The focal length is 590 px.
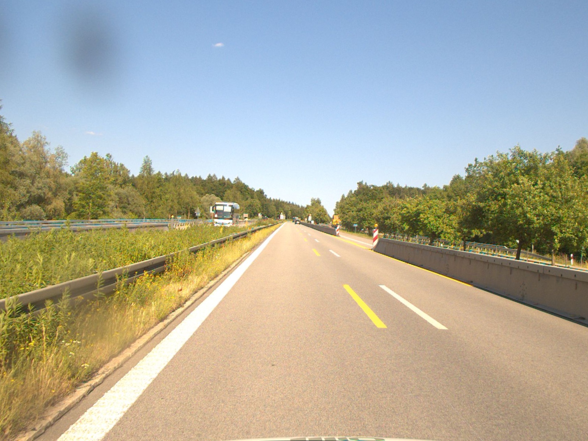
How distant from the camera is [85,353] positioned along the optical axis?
555 centimetres

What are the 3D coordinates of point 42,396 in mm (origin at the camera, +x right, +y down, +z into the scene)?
(-1901, 1266, 4526)

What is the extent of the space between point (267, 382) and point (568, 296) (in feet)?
21.8

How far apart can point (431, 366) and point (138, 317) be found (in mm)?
3862

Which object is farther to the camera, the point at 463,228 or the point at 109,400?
the point at 463,228

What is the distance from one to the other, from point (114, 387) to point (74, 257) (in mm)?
2208

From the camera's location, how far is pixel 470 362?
6.65 m

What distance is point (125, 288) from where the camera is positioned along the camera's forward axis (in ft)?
27.5

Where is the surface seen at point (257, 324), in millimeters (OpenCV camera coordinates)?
(-550, 1497, 8970)

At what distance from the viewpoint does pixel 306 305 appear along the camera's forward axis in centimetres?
1101

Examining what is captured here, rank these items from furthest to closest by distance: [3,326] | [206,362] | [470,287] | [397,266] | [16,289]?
[397,266] → [470,287] → [206,362] → [16,289] → [3,326]

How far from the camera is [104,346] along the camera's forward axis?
6247mm

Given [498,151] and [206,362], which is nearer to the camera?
[206,362]

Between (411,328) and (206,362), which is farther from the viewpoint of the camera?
(411,328)

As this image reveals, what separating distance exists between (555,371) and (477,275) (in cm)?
904

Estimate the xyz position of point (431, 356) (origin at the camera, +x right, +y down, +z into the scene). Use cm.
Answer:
(161, 151, 691)

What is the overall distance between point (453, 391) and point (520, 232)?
90.7 ft

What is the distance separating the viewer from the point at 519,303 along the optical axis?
11.6 metres

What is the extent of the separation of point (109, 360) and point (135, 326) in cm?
130

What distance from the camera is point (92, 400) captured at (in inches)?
203

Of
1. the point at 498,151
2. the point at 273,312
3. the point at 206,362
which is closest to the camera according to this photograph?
the point at 206,362

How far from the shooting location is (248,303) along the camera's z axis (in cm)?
1129

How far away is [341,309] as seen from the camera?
10563 millimetres
